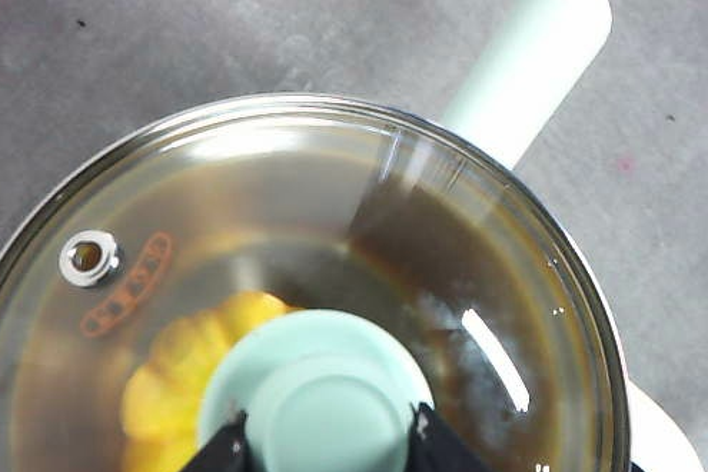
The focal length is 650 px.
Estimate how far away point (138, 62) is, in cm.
30.4
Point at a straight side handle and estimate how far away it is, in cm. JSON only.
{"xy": [527, 59], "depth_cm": 19.8}
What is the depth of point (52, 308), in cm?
14.6
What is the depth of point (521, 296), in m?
0.162
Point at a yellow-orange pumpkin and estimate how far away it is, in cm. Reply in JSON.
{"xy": [185, 374], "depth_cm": 15.9}
